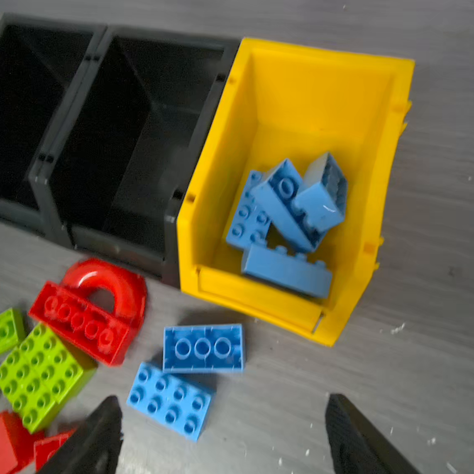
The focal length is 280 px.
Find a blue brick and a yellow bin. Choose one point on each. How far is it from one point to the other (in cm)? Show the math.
Blue brick: pixel (200, 348), depth ≈ 22.3 cm
Yellow bin: pixel (306, 103), depth ≈ 23.0 cm
Difference in the image plane ≈ 20.6 cm
Depth difference = 23.0 - 22.3 = 0.7 cm
Distance = √(difference in the image plane² + depth difference²) = √(20.6² + 0.7²) = 20.6 cm
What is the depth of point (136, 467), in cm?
23.0
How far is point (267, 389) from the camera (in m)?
0.224
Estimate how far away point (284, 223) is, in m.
0.213
